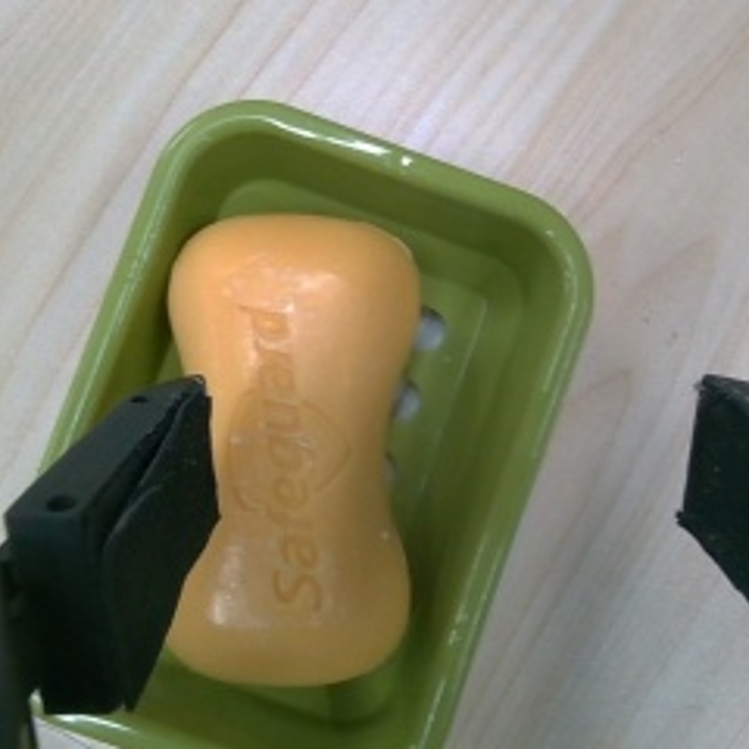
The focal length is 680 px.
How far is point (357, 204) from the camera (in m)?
0.158
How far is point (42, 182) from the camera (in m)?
0.169
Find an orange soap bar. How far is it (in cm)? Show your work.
Pixel: (294, 291)
Endpoints: (294, 216), (294, 685)
Size in the image = 685 − 216 = 469 px
Physical size ≈ 8.9 cm
Depth = focal length × physical size ÷ size in the image = 680 × 8.9 ÷ 469 = 12.9 cm
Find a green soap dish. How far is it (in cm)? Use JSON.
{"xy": [257, 160], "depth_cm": 14.4}
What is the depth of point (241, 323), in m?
0.125
